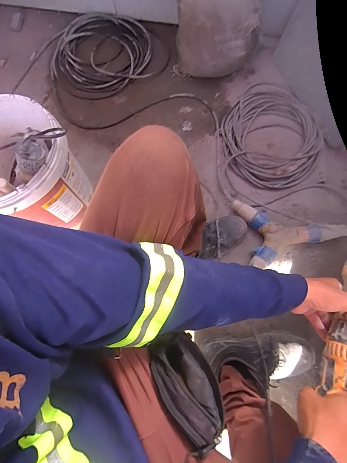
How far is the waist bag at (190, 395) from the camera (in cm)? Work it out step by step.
Edge pixels: (159, 337), (218, 443)
Physical span: about 17.2 cm
Span in pixels = sqrt((218 - 159)^2 + (443 - 337)^2) = 121 px
Focal length: about 240 px
Distance = focal length * physical span / span in pixels = 240 * 17.2 / 121 = 34.1 cm
